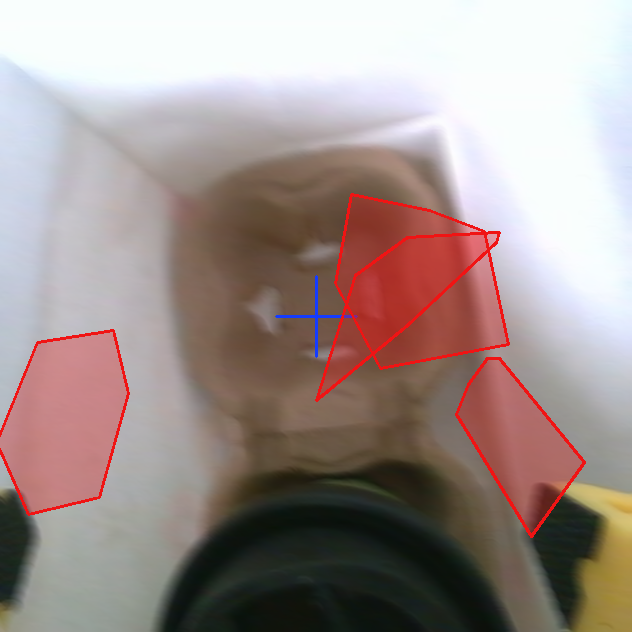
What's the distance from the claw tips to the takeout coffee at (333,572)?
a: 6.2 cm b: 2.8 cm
b
